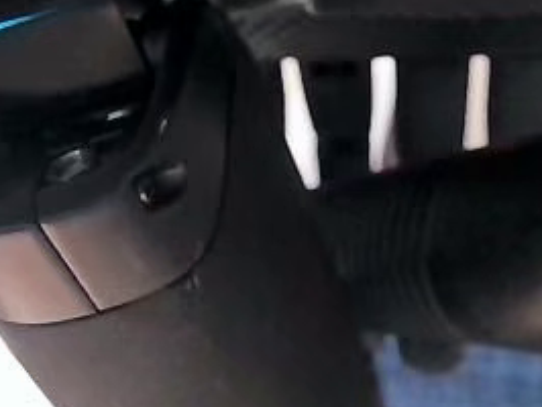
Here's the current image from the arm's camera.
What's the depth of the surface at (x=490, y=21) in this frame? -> approximately 8.4 cm
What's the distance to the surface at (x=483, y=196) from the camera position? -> approximately 8.0 cm
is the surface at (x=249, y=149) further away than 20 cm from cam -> no
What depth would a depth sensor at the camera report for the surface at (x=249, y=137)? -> approximately 6.4 cm
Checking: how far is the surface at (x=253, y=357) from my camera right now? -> approximately 6.4 cm
